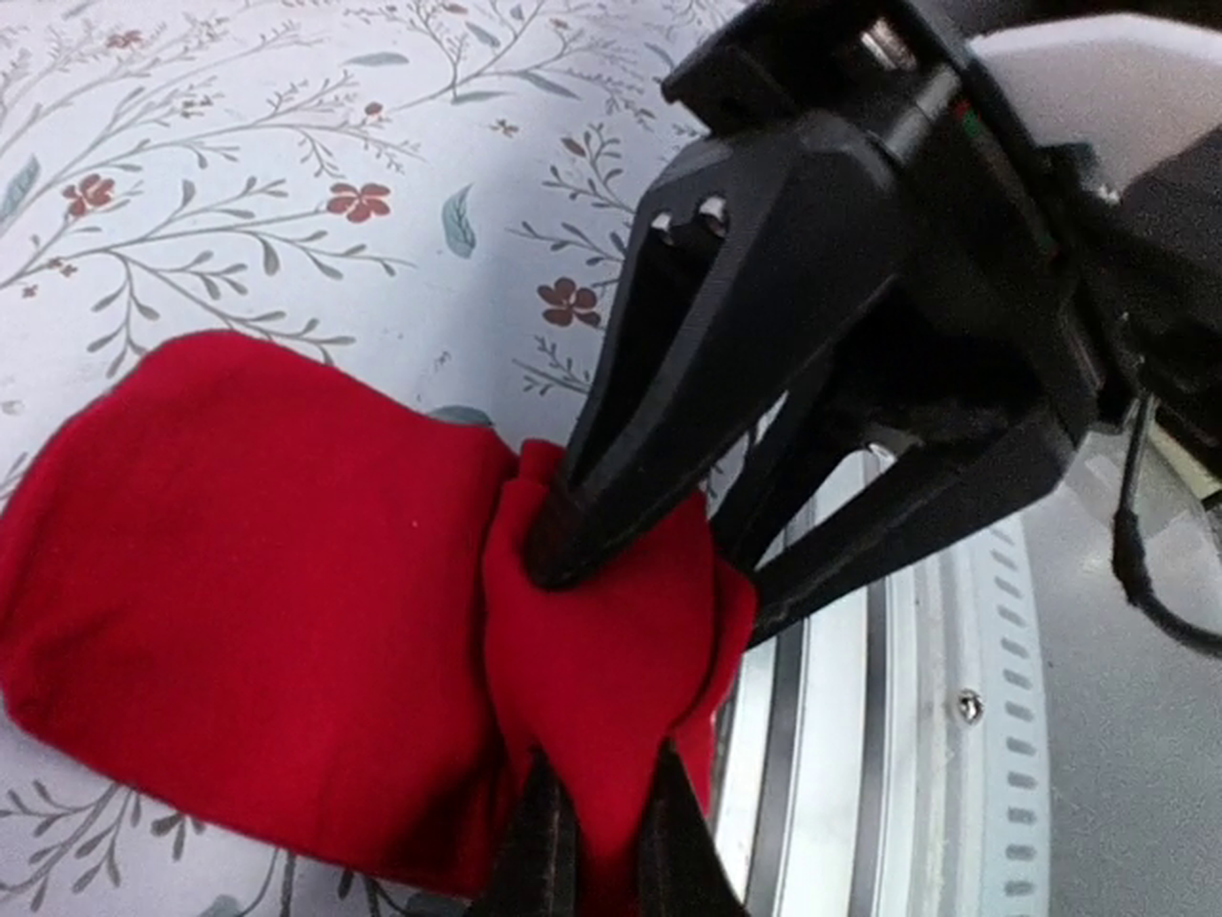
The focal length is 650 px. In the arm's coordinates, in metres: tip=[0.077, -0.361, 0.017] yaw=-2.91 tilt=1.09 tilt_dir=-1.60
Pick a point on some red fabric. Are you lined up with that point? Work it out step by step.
Red fabric: at (273, 616)
Spot straight below the gripper: (569, 784)
Offset right in the picture ≈ -0.055 m
Offset up in the picture ≈ 0.021 m
Picture right, in the arm's axes = (cos(yaw), sin(yaw)) = (cos(-2.91), sin(-2.91)) = (-0.973, -0.230)
Picture up, in the arm's axes = (-sin(yaw), cos(yaw)) = (0.230, -0.973)
Move = offset right * picture right + offset up * picture up = -0.055 * (-0.973, -0.230) + 0.021 * (0.230, -0.973) = (0.058, -0.008) m
New position = tip + move = (0.077, -0.361) + (0.058, -0.008) = (0.135, -0.369) m
Distance to move = sqrt(0.058^2 + (-0.008)^2) = 0.059 m
Lined up (within 0.02 m)? 0.059 >= 0.02, so no
